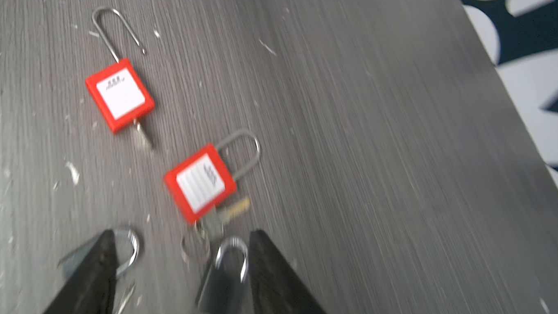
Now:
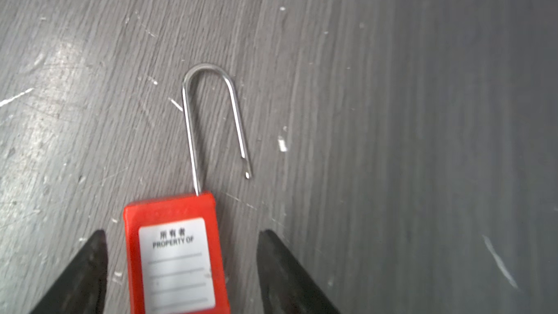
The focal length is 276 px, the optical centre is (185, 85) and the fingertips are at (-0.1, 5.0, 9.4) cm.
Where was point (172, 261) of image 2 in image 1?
[118, 91]
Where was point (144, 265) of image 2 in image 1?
[105, 98]
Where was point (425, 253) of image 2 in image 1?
[236, 55]
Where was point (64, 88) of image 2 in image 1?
[21, 47]
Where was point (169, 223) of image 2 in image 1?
[110, 76]
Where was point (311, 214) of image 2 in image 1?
[181, 59]
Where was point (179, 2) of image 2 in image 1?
out of view
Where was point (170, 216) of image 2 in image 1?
[109, 74]
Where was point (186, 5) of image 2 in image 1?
out of view
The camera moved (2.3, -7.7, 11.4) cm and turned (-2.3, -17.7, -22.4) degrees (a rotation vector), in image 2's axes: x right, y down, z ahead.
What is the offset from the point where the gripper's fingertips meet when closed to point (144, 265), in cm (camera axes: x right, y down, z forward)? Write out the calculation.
In image 1: (105, 98)
Lens distortion: small
With the camera's turn undone = (105, 98) rotated by (2.3, 17.7, 22.4) degrees = (193, 73)
Shift in y = 73 - 265 = -192 px
Pixels from centre = 73 - 85 = -12 px
Depth = (focal length × move down - pixels from centre × move ahead) / shift = (276 × (-7.7) - (-12) × 11.4) / (-192) = (-2125.2 - (-136.8)) / (-192) = -1988.4 / (-192) = 10.4 cm
Right of the camera ≈ -1.5 cm
Down from the camera ≈ 6.4 cm
From the fingertips = (right, down, depth) - fingertips = (-1.5, 6.4, 10.4) - (-0.1, 5.0, 9.4) = (-1.4, 1.4, 1.0) cm
Is that point where the fingertips would close? maybe
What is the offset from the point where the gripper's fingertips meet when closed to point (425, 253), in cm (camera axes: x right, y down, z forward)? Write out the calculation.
In image 1: (236, 55)
Lens distortion: small, but non-square pixels can throw off triangulation
Depth ≈ 13.5 cm
Right of the camera ≈ 11.8 cm
Down from the camera ≈ 7.7 cm
From the fingertips = (right, down, depth) - fingertips = (11.8, 7.7, 13.5) - (-0.1, 5.0, 9.4) = (11.9, 2.7, 4.1) cm
Is that point where the fingertips would close? no
